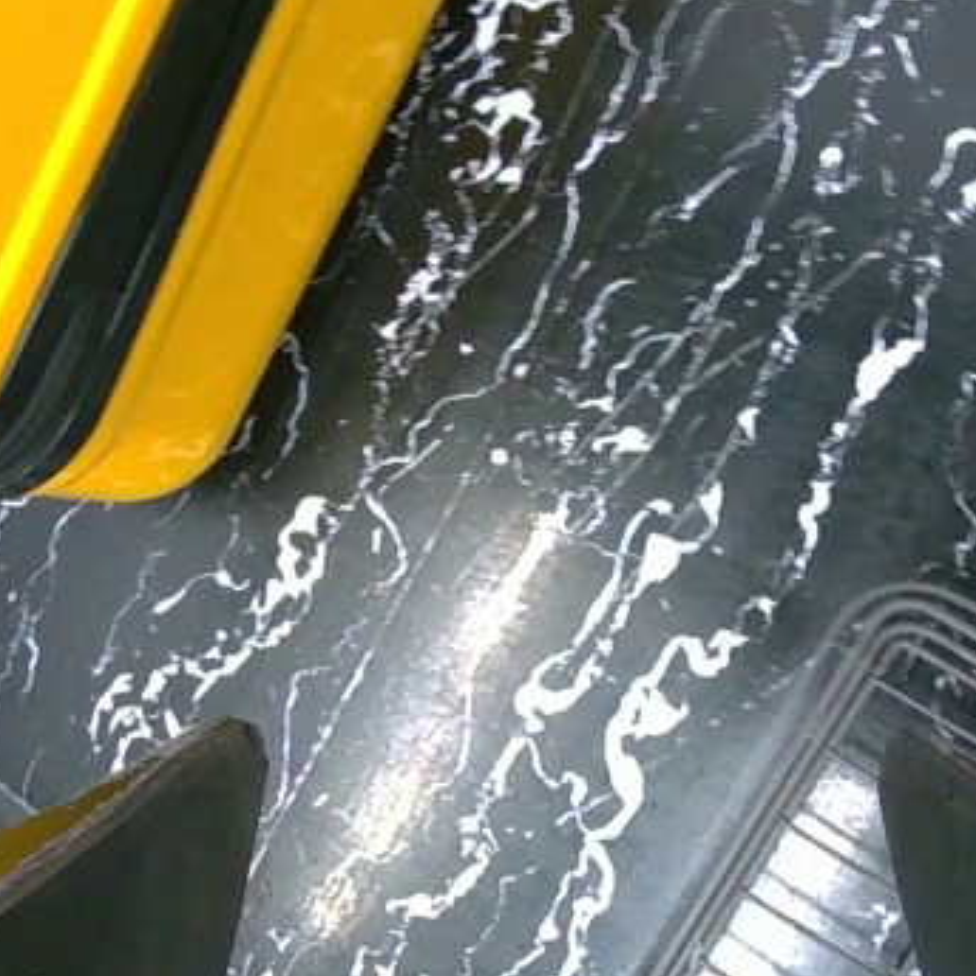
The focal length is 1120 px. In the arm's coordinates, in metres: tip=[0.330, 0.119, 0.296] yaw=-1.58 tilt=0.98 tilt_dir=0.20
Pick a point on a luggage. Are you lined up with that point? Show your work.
Luggage: pixel (9, 177)
Going straight down, the gripper lands at: (800, 723)
Gap right in the image ~ -0.205 m
Gap up in the image ~ 0.162 m
Image right, in the arm's axes = (cos(yaw), sin(yaw)) = (cos(-1.58), sin(-1.58)) = (-0.009, -1.000)
Image up, in the arm's axes = (-sin(yaw), cos(yaw)) = (1.000, -0.009)
Move = gap right * image right + gap up * image up = -0.205 * (-0.009, -1.000) + 0.162 * (1.000, -0.009) = (0.164, 0.204) m
New position = tip + move = (0.330, 0.119) + (0.164, 0.204) = (0.494, 0.323) m
Distance to move = sqrt(0.164**2 + 0.204**2) = 0.262 m
Lined up (within 0.02 m)? 0.262 >= 0.02, so no
